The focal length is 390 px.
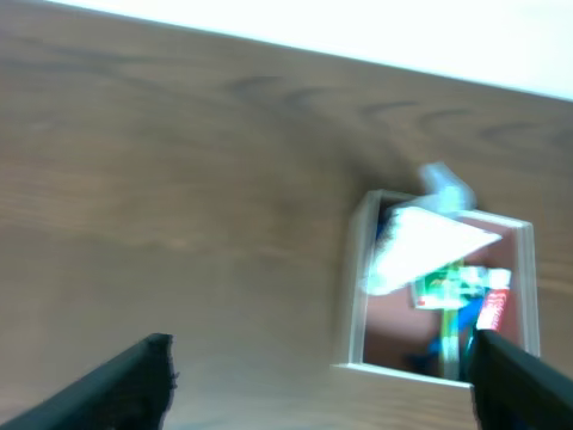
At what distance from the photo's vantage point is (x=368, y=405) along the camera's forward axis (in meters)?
0.44

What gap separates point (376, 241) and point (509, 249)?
0.545ft

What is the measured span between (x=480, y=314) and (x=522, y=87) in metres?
0.42

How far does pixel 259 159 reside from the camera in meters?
0.54

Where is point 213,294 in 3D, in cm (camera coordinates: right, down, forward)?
(-8.6, 9.5, 46.9)

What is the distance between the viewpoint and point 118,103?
0.55 metres

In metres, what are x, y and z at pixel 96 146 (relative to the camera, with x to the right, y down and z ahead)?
(-0.248, -0.090, 0.525)

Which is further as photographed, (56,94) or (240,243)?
(56,94)

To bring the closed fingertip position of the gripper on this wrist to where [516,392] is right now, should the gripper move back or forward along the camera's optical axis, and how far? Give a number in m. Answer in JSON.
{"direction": "back", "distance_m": 0.024}

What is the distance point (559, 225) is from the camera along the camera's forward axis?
1.788 feet

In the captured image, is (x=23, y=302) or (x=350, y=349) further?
(x=23, y=302)

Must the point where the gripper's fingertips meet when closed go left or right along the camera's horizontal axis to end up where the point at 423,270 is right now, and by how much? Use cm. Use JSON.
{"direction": "right", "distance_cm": 12.5}

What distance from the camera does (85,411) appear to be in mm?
63

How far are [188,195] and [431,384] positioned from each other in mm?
381

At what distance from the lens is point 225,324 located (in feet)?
1.50

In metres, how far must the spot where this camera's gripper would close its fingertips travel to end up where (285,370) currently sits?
0.38

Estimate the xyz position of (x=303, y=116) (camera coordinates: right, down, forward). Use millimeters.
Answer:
(27, -145, 572)

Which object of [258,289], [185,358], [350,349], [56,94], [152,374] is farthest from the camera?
[56,94]

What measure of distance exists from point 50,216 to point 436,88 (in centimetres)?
58.2

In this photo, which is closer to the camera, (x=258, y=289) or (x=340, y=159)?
(x=258, y=289)

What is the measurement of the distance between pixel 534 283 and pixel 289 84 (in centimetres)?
45.3

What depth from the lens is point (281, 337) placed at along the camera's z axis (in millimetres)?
456

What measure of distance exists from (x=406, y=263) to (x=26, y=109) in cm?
52.4

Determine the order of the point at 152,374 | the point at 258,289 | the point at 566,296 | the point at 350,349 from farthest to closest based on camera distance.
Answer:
the point at 566,296 > the point at 258,289 > the point at 350,349 > the point at 152,374

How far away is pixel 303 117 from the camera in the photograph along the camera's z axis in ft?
1.87

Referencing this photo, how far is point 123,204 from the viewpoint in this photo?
499 millimetres

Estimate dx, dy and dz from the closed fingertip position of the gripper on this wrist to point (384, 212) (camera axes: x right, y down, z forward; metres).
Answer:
(0.111, -0.037, 0.358)
